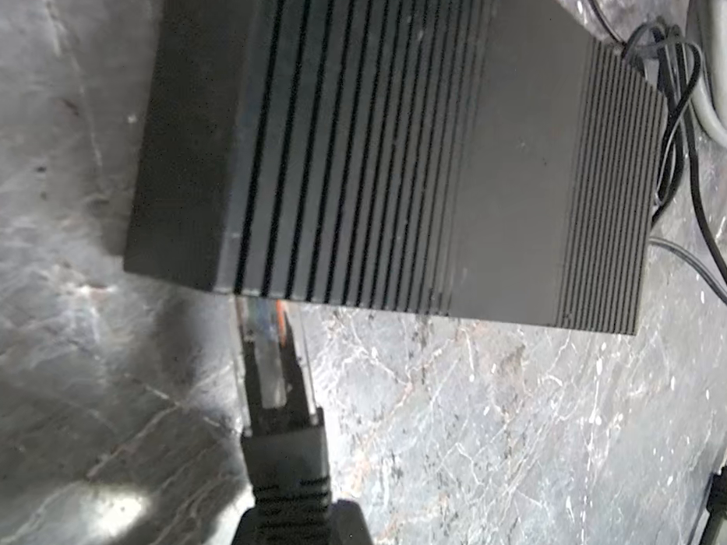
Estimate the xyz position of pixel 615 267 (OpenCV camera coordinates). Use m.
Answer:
(0.069, -0.002, 0.156)

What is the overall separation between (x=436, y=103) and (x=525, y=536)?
5.94 inches

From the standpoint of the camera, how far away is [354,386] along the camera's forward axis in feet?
0.404

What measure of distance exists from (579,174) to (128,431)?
11.5cm

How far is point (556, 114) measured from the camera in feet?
0.409

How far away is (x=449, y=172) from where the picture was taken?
9.8 centimetres

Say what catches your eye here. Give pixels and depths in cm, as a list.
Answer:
- ribbed black switch (379,108): 8.2 cm
- plug (272,367): 8.0 cm

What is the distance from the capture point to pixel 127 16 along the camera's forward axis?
7.8 centimetres

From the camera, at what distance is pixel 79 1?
0.073 m

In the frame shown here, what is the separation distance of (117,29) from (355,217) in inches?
1.85

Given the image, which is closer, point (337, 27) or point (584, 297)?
point (337, 27)

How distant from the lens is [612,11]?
0.195 meters

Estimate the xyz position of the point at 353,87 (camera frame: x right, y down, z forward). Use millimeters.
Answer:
(-2, -26, 78)

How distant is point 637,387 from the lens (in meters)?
0.245

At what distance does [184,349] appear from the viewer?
3.61 inches

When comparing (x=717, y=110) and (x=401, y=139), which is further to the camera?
(x=717, y=110)

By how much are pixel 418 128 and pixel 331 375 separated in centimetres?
5.5
